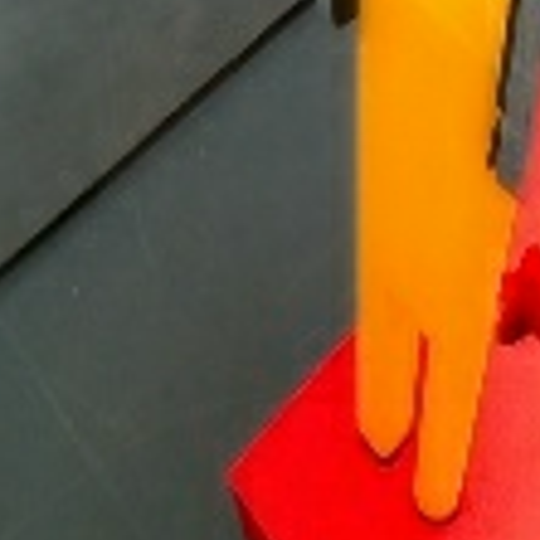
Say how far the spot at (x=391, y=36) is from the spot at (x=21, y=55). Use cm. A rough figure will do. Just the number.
27
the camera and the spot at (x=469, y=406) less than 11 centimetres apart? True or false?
false
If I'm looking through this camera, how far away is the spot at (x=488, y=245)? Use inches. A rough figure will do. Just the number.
6
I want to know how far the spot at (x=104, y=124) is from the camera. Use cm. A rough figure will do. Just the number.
40
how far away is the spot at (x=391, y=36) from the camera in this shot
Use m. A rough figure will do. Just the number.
0.15
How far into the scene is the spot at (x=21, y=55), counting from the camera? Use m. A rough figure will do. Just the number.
0.38
